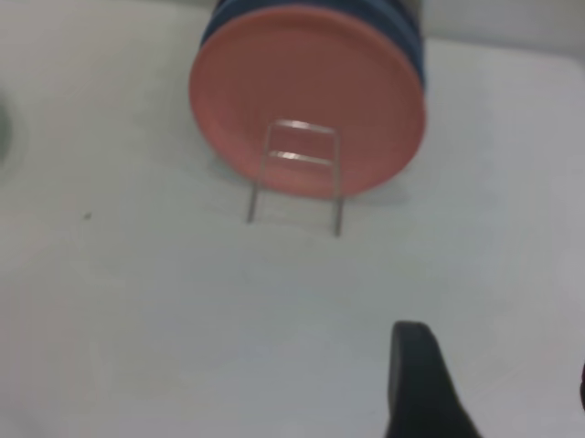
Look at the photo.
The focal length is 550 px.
Straight-line distance, the spot at 370,26 to the plate rack at 302,158 (centimetres)? Leave out the unit.
15.2
What's the camera's distance to the plate rack at 302,158 (centimetres)? Leave out the unit.
54.6
Tell me the distance from the camera to the spot at 143,325. Measure in centimetres. Leave out the unit.
47.1
Between the spot at 395,235 and the spot at 350,71, what's closest to the camera?
spot at 350,71
Let me know the depth of the spot at 35,36. Measure in centimetres. Leave out the unit.
67.2
